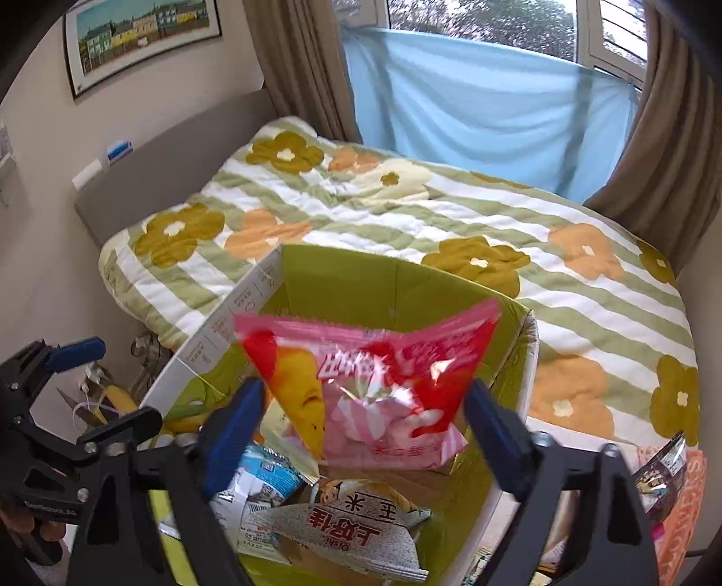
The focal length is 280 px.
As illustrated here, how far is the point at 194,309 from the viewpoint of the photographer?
1.893 feet

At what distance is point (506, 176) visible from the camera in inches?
39.58

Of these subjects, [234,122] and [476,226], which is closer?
[476,226]

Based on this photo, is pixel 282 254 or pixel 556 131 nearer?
pixel 282 254

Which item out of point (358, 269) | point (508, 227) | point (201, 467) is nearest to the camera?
point (201, 467)

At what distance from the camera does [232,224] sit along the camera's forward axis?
722 mm

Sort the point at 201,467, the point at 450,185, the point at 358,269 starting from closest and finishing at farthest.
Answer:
1. the point at 201,467
2. the point at 358,269
3. the point at 450,185

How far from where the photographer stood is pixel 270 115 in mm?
1030

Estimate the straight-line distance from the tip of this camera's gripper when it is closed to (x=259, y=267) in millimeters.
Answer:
161

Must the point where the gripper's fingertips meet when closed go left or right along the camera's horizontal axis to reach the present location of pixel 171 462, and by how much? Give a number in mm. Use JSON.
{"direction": "left", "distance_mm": 59}

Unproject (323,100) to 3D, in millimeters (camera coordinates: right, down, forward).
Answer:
(-162, -895, 954)

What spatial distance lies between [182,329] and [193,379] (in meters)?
0.438

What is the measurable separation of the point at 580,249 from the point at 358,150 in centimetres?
89.9

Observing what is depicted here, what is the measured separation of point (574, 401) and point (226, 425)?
541 millimetres

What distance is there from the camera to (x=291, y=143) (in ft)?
3.024

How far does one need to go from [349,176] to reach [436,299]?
79.3 cm

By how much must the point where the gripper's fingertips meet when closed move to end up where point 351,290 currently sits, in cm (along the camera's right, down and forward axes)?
(-1.0, -5.2, 12.5)

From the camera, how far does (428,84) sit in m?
0.867

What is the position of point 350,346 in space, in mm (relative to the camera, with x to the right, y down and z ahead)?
(-4, 15, 102)

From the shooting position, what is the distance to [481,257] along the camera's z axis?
61.2 centimetres

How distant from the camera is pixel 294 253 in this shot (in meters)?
0.251

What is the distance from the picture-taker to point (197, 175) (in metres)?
0.872

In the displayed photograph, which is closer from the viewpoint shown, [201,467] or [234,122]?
[201,467]

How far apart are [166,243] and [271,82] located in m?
0.887

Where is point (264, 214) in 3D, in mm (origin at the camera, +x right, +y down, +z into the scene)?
(-287, -275, 765)

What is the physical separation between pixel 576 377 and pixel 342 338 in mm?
528

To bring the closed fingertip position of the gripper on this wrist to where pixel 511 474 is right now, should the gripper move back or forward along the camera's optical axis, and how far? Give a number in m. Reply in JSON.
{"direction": "back", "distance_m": 0.063}
